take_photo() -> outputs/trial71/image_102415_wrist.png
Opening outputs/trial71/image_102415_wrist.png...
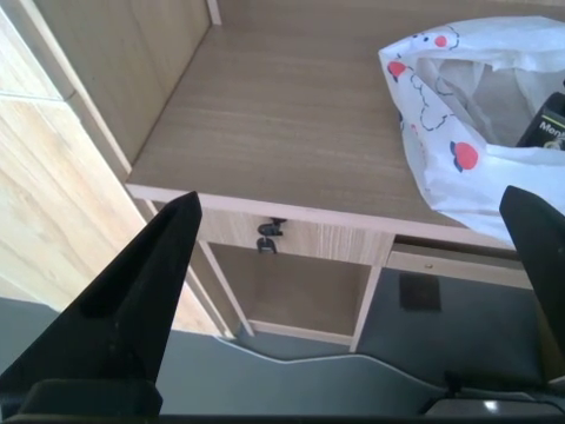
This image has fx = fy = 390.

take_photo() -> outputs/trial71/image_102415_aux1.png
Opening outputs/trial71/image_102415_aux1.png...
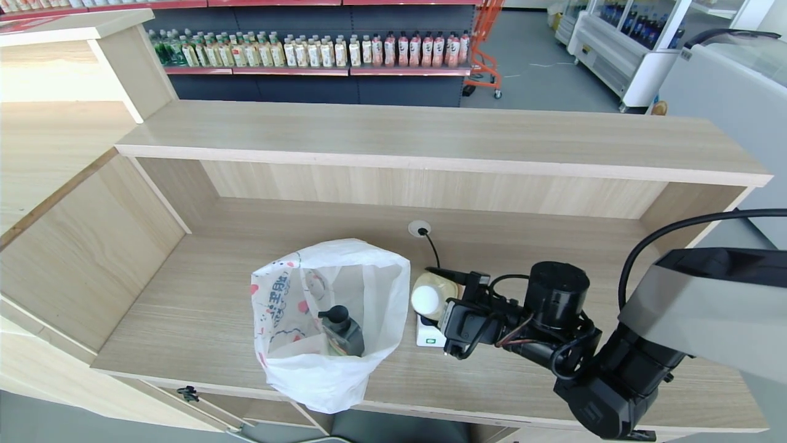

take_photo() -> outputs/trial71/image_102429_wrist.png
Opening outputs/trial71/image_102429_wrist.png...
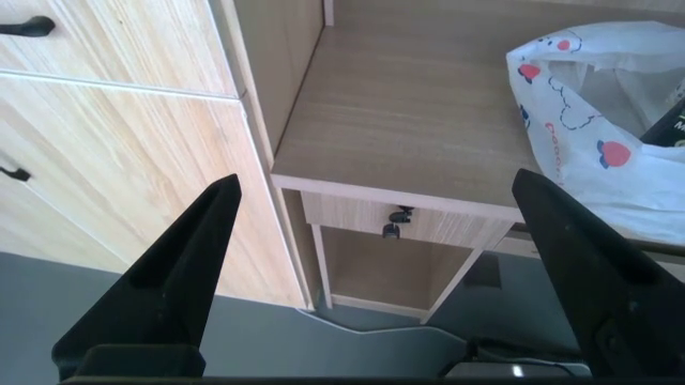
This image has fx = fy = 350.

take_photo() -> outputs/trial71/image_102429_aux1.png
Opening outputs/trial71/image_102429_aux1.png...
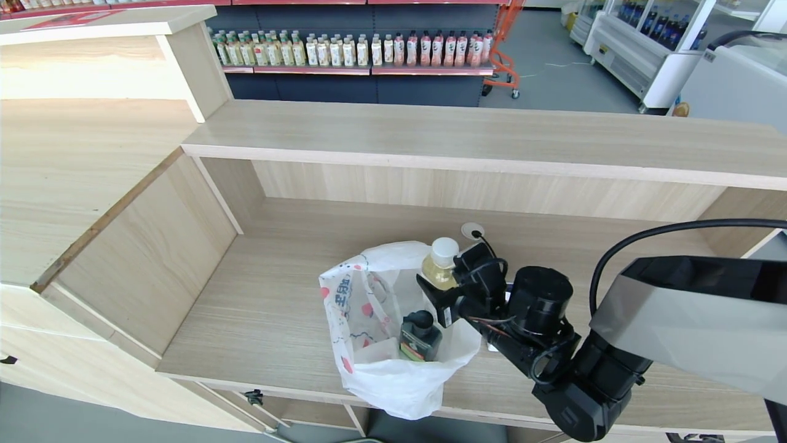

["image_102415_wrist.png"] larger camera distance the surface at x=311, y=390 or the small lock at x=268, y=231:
The surface at x=311, y=390
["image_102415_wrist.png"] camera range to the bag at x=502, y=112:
49.1 centimetres
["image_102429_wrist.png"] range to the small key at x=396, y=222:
47.3 centimetres
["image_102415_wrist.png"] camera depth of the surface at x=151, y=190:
46.4 centimetres
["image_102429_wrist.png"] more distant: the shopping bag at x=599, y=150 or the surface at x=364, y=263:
The surface at x=364, y=263
